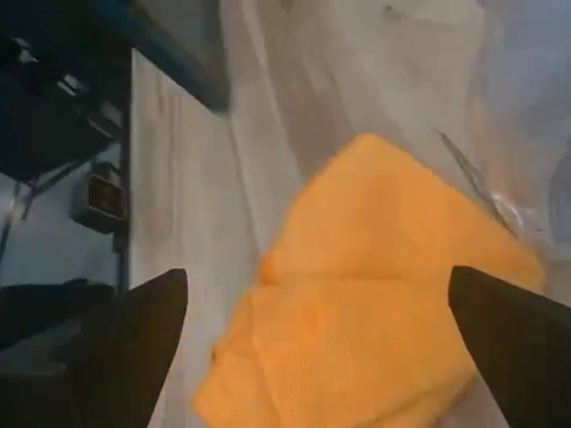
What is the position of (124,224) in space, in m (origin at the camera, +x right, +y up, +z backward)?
(-0.160, -0.010, -0.383)

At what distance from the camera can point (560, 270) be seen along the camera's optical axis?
0.190 m

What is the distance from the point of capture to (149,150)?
1.416 ft

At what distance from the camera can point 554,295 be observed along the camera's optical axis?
18.7 centimetres

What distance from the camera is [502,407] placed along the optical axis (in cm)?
8.6

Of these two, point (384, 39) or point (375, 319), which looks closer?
point (375, 319)

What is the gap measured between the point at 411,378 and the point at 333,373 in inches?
1.44

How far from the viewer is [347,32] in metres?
0.344

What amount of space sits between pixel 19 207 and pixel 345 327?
2.472m

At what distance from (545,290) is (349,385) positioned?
10.8 centimetres

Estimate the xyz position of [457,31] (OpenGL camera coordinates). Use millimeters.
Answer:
(126, 134, -284)

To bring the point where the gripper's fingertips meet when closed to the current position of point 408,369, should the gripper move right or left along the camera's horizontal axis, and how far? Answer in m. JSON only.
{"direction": "right", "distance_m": 0.048}

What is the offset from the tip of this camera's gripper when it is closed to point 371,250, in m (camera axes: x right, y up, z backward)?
(0.038, -0.001, -0.107)

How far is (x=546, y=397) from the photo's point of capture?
0.241 ft

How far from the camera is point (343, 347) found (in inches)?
7.69

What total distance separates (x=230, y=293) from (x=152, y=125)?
10.06 inches

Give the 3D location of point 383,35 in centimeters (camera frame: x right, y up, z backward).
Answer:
(8.1, 14.8, -32.0)

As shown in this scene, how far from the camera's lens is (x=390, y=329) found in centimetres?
18.7

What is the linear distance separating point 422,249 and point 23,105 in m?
1.914

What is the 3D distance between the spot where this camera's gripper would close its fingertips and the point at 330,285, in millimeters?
104

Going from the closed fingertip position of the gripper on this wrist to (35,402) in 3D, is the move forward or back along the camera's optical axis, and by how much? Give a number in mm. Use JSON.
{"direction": "back", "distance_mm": 59}

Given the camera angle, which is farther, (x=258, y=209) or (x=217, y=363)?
(x=258, y=209)

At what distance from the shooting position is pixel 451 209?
211 mm

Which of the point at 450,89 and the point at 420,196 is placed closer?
the point at 420,196

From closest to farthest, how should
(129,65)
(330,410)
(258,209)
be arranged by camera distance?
(330,410) < (258,209) < (129,65)

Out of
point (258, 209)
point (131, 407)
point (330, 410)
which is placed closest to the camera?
point (131, 407)

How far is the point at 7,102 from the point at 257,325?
187.4 cm
